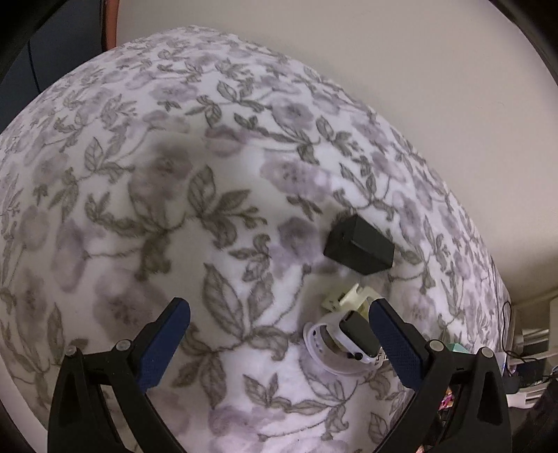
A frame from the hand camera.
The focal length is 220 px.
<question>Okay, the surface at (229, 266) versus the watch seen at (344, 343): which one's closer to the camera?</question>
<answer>the watch seen at (344, 343)</answer>
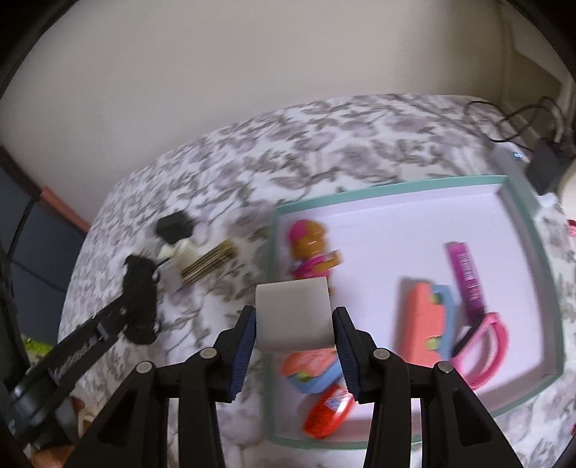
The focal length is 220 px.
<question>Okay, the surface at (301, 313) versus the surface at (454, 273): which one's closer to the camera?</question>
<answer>the surface at (301, 313)</answer>
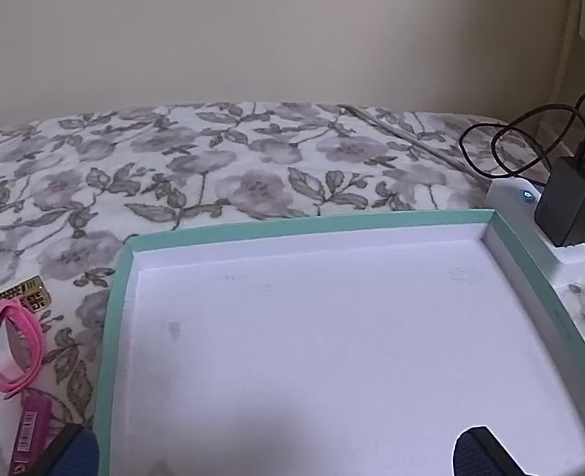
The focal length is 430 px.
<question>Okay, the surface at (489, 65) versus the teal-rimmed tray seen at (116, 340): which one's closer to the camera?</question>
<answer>the teal-rimmed tray seen at (116, 340)</answer>
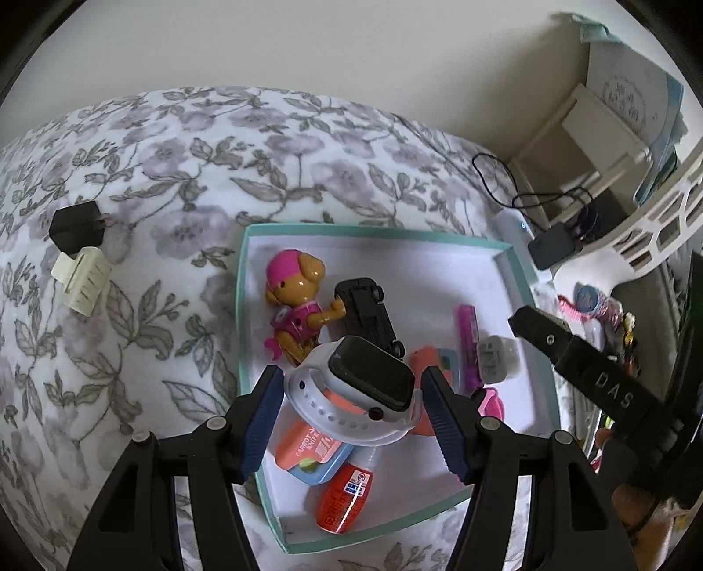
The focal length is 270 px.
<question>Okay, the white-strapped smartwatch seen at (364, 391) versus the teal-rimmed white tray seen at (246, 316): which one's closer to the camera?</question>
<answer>the white-strapped smartwatch</answer>
